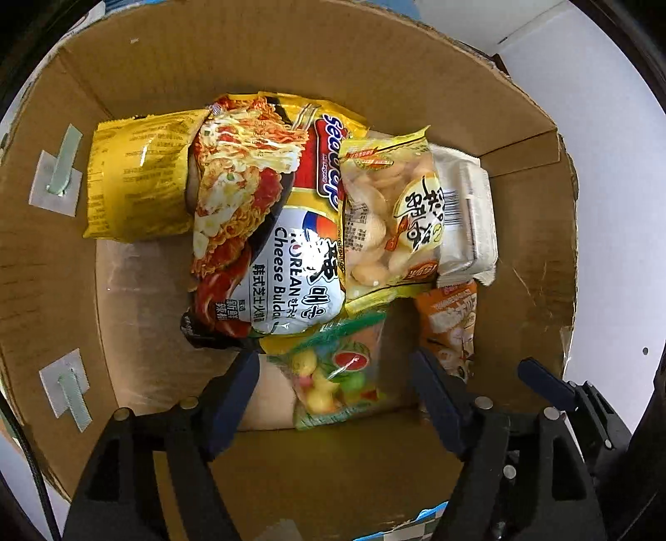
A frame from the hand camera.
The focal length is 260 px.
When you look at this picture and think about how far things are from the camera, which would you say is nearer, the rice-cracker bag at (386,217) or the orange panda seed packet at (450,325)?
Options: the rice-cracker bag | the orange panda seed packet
the rice-cracker bag
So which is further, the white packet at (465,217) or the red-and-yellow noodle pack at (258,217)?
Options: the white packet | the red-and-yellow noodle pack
the white packet
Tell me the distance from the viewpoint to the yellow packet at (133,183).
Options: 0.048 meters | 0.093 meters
0.093 meters
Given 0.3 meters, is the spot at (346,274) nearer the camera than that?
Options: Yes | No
Yes
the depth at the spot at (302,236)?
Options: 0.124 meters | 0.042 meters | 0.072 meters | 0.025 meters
0.124 meters
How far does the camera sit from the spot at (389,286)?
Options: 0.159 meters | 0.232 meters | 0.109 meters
0.159 meters
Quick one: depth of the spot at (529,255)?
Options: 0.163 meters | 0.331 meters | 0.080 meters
0.163 meters
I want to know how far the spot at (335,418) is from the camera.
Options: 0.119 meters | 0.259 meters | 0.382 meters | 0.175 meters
0.175 meters
